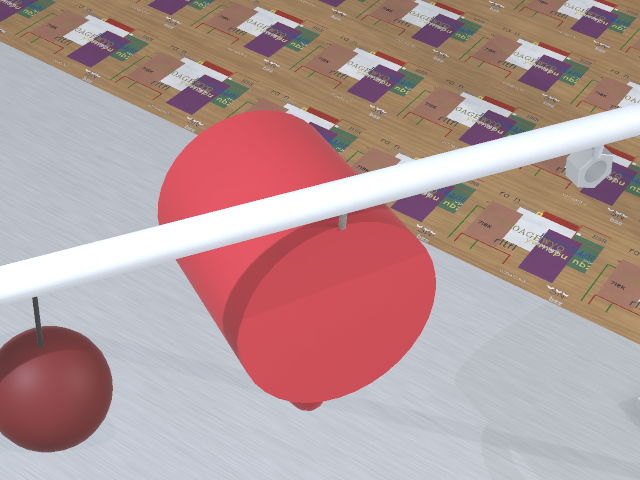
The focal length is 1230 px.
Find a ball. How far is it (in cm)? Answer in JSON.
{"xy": [52, 389], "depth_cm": 39.8}
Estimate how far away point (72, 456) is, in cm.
73.6
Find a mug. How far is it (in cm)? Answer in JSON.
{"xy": [302, 279], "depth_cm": 43.8}
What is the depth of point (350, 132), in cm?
230.7
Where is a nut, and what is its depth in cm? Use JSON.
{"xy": [588, 167], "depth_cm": 47.5}
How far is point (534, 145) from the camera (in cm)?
44.6
